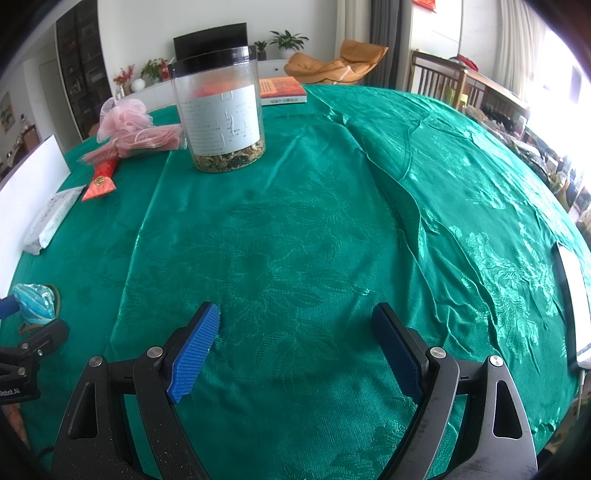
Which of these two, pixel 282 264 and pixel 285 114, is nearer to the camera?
pixel 282 264

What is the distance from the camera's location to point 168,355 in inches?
2.62

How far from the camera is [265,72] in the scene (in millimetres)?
2045

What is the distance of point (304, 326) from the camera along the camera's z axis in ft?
0.373

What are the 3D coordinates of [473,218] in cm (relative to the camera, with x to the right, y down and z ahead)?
(17.0, -2.5, 16.5)

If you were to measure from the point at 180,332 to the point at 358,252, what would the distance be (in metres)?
0.112

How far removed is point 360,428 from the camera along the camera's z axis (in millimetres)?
77

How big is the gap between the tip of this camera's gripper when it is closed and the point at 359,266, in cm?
4.7

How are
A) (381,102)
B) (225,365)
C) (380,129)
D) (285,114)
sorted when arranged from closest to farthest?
(225,365) < (380,129) < (285,114) < (381,102)

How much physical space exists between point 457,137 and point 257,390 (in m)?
0.447

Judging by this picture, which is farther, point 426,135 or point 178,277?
point 426,135

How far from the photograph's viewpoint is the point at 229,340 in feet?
0.358

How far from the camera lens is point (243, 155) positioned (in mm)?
205

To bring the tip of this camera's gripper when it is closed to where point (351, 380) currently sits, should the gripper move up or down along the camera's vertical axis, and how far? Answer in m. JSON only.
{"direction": "down", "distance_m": 0.029}

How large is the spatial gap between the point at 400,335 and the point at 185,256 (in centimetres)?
13.7

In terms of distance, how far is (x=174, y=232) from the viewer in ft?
0.522

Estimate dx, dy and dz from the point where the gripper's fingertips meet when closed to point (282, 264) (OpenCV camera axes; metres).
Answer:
(-0.007, -0.025, 0.010)

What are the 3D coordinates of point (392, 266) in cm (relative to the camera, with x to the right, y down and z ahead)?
(6.3, 1.4, 13.5)

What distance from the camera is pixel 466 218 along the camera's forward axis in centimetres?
16.4

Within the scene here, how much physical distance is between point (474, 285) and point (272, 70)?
280.5 cm

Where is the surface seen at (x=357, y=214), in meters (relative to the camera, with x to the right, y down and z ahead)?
(0.048, -0.023, 0.166)

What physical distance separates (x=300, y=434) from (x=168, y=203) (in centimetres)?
19.9

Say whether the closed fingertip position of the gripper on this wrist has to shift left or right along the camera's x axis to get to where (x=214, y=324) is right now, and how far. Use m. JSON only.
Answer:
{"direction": "left", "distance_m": 0.040}

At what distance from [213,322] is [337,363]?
65mm

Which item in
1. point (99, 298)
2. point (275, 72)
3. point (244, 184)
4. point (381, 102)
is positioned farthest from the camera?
point (275, 72)

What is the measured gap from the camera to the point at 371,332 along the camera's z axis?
10.9 centimetres
